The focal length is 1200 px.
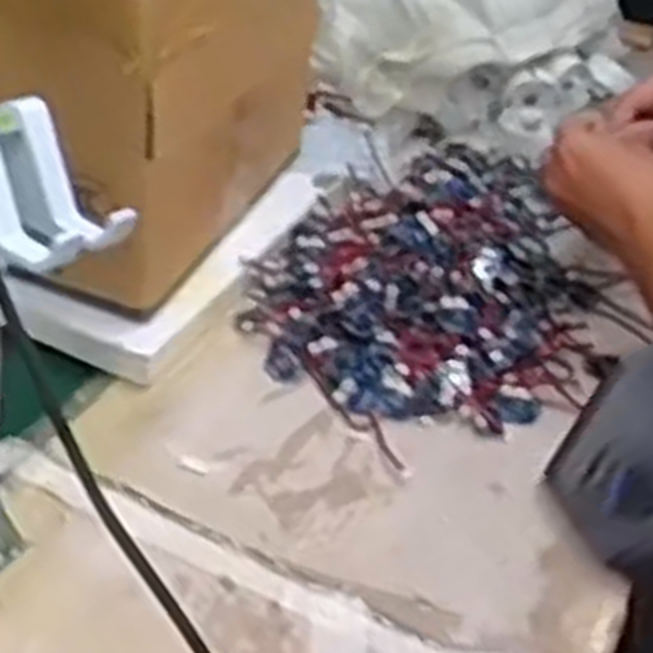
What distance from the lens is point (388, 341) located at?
2.628 feet

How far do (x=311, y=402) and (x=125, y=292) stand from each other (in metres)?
0.138

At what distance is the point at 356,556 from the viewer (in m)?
0.688

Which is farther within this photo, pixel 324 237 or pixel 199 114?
pixel 324 237

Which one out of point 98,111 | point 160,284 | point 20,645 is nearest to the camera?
point 20,645

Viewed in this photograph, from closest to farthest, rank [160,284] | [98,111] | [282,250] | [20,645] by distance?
[20,645], [98,111], [160,284], [282,250]

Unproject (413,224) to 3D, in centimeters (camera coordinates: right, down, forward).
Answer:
(6.1, -7.2, 84.6)

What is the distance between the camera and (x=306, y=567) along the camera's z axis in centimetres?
67.6

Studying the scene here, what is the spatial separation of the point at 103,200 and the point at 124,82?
86 millimetres

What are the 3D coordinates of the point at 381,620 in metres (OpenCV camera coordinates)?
(0.028, 0.153, 0.652)

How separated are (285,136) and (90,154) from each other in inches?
10.13

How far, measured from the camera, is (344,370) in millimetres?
783

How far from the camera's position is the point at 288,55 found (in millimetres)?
891

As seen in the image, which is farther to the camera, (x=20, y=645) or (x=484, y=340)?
(x=484, y=340)

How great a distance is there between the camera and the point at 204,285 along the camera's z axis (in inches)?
32.87

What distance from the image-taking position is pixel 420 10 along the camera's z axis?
103.5 cm

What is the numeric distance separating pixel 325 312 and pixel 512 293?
13.3cm

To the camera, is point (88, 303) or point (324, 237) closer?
point (88, 303)

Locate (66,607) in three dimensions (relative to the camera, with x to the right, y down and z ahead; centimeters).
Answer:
(-13.5, 14.5, 62.7)

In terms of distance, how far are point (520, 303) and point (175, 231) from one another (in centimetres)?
24.5

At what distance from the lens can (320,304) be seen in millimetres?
816

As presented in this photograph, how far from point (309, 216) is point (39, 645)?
0.378 metres

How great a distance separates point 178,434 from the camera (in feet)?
2.447
